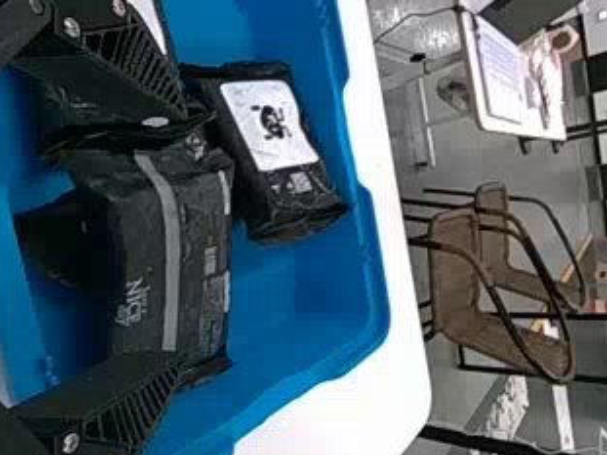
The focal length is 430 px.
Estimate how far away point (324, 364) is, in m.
0.280
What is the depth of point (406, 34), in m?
2.348
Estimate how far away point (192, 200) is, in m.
0.210
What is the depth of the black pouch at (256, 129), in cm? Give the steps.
Physical size ~ 12.6 cm
Opposite edges: (229, 65), (303, 237)
Size in pixels = sqrt((303 - 229)**2 + (237 - 65)**2) = 187 px
Depth = focal length * physical size / size in pixels = 430 * 12.6 / 187 = 29.0 cm
